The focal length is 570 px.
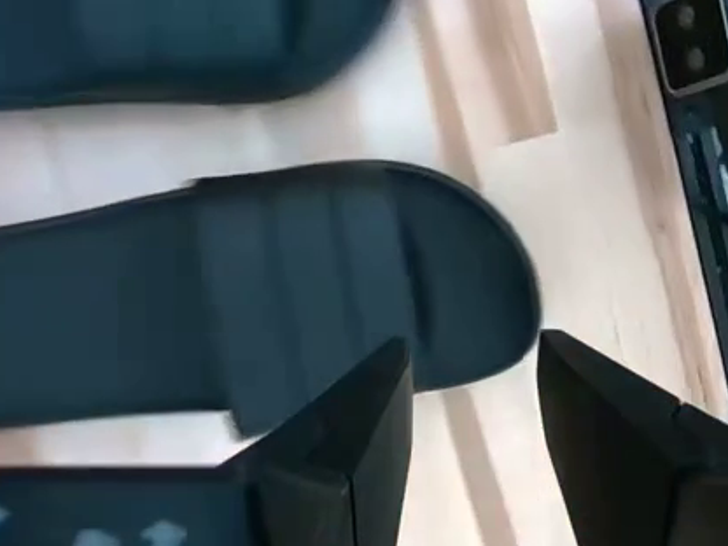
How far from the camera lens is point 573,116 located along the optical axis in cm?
25.9

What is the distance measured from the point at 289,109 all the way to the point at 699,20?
180 millimetres

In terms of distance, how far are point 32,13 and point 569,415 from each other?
24.4cm

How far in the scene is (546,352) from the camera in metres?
0.096

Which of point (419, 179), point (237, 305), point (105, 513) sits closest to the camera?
point (105, 513)

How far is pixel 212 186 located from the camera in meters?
0.230

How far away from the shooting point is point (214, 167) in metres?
0.260

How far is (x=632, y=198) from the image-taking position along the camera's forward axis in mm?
262

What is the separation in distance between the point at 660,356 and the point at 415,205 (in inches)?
5.93

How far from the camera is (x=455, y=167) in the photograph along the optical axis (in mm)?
261

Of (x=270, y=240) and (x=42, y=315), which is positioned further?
(x=42, y=315)

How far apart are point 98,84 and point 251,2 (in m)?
0.070

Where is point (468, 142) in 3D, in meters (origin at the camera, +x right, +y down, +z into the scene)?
(0.049, -0.061, 0.260)

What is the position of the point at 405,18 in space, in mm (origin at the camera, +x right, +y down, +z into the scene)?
(19, -116, 255)

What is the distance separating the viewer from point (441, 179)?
238 mm

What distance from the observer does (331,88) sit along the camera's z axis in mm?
257

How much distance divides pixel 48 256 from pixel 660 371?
27.9 centimetres

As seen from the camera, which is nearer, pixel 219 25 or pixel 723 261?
pixel 219 25

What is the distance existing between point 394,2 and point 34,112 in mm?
161

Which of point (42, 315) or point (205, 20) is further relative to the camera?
point (42, 315)

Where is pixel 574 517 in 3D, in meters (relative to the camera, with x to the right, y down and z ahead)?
(0.033, 0.038, 0.085)

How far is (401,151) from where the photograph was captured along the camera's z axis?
0.260m

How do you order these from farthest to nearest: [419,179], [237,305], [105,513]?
[419,179]
[237,305]
[105,513]
